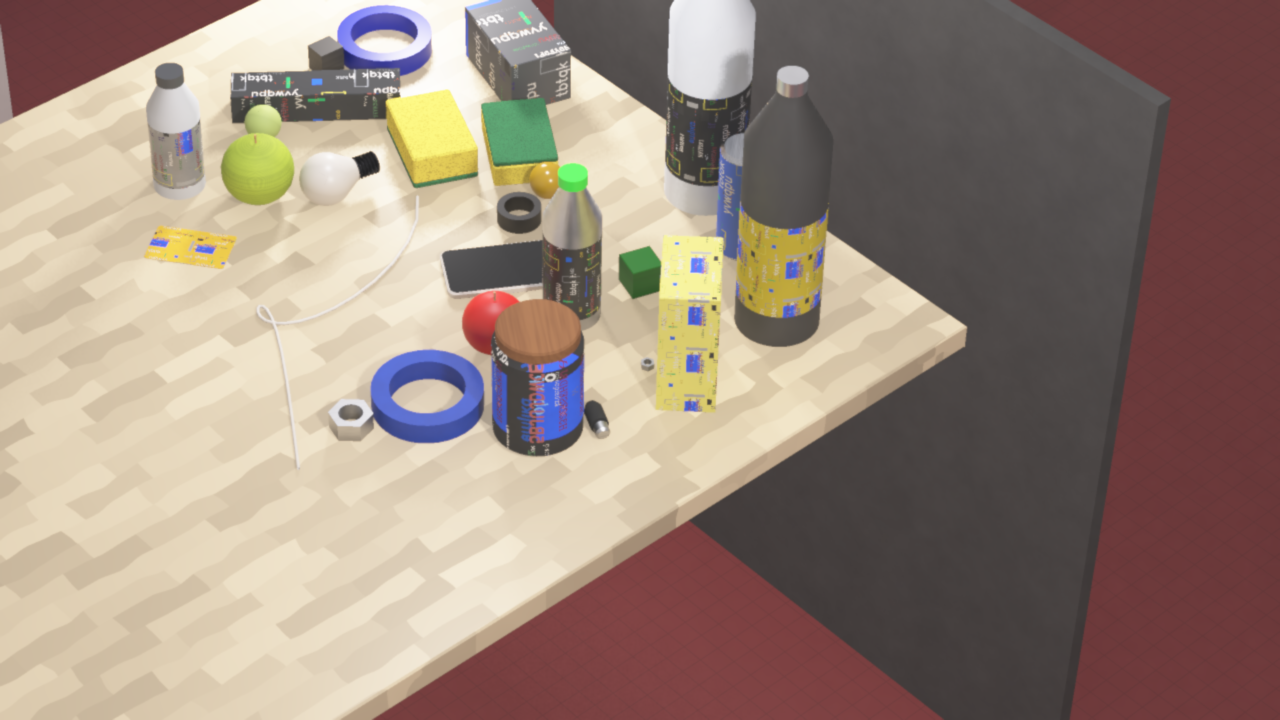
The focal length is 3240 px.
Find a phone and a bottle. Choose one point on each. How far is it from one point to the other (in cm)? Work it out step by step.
Phone: at (493, 269), depth: about 336.1 cm
Bottle: at (175, 135), depth: about 339.1 cm
Offset in the image plane: about 36.3 cm
Depth offset = 339.1 - 336.1 = 3.0 cm
Distance = sqrt(offset in the image plane^2 + depth offset^2) = sqrt(36.3^2 + 3.0^2) = 36.4 cm
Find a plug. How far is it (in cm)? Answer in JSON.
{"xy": [597, 419], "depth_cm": 317.9}
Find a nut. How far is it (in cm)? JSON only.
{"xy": [351, 427], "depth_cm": 316.2}
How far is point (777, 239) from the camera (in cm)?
319.8
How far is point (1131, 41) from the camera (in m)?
5.278
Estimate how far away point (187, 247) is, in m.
3.388
